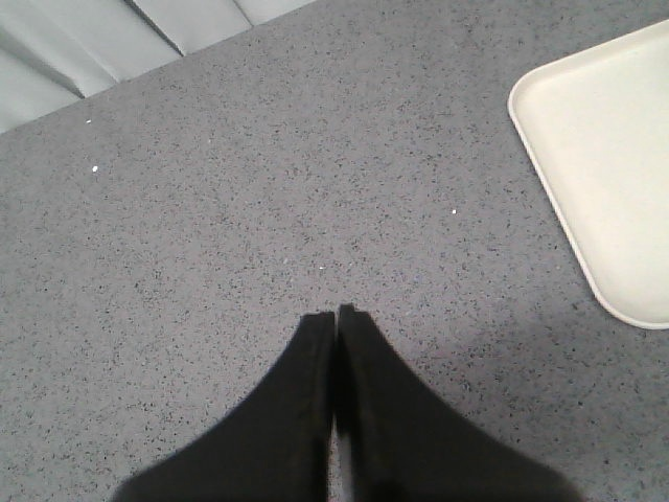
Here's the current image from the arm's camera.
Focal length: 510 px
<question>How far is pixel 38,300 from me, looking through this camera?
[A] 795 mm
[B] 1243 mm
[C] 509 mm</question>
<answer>C</answer>
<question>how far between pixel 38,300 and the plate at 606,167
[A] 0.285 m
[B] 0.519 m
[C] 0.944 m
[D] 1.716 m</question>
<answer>B</answer>
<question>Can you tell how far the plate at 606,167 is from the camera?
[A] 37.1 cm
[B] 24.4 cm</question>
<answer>A</answer>
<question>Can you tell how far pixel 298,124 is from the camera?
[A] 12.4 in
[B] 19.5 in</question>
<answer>B</answer>
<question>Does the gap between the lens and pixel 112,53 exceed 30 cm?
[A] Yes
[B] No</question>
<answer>A</answer>
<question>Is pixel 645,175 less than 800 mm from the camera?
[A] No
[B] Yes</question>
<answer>B</answer>
